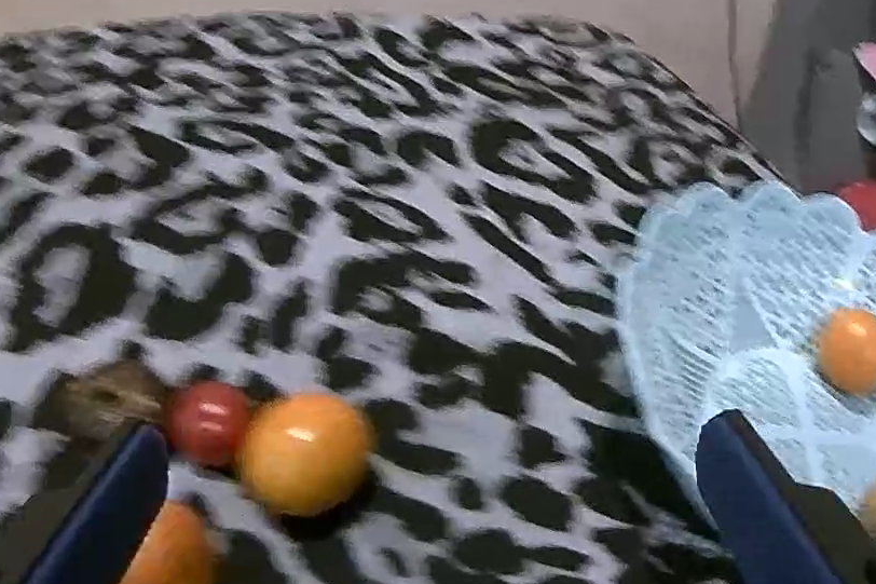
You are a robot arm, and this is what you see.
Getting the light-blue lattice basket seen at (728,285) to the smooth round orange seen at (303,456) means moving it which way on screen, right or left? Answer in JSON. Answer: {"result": "left"}
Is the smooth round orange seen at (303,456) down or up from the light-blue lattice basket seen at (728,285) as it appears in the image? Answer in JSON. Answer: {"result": "down"}
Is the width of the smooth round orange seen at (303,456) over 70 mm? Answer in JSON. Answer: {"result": false}
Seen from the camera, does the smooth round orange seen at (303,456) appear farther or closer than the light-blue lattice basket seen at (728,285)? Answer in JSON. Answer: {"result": "closer"}
